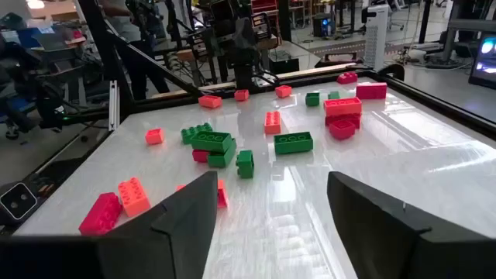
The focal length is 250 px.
(1) Where's the green block relative to the claw, left or right?
Solution: right
(2) From the fingertips, how far forward (along the gripper axis) is the green block, in inches?
Solution: 11.8
